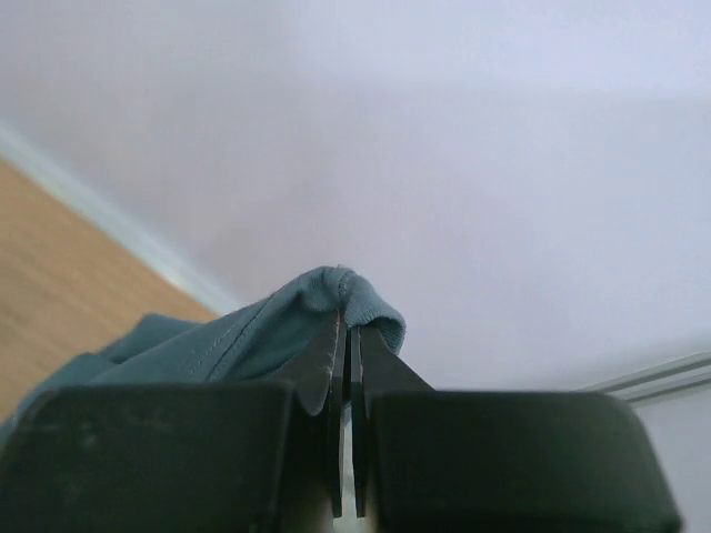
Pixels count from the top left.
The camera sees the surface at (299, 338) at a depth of 16.7 centimeters.
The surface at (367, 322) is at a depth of 12.6 centimeters.
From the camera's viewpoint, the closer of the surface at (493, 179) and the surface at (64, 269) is the surface at (493, 179).
